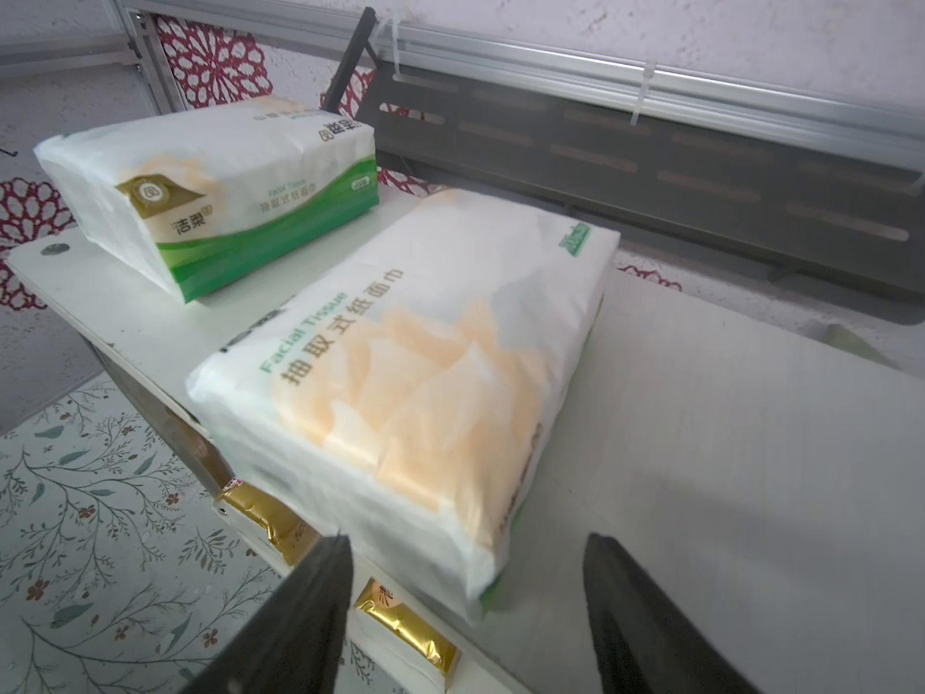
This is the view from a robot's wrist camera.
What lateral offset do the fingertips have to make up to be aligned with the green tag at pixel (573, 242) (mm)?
I need to move sideways to line up with the green tag at pixel (573, 242), and the move is 41 millimetres to the right.
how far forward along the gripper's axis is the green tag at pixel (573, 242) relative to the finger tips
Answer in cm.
The forward distance from the fingertips along the gripper's axis to the green tag at pixel (573, 242) is 9 centimetres.
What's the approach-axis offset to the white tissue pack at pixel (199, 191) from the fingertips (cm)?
The forward distance from the fingertips along the gripper's axis to the white tissue pack at pixel (199, 191) is 12 centimetres.
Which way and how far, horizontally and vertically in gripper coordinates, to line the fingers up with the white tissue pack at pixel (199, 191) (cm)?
To line the gripper up with the white tissue pack at pixel (199, 191) in its own frame, it should move 12 centimetres to the left and 7 centimetres up.
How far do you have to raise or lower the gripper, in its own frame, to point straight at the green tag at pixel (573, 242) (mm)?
In the gripper's frame, the vertical correction needed to align with the green tag at pixel (573, 242) is 52 millimetres up.
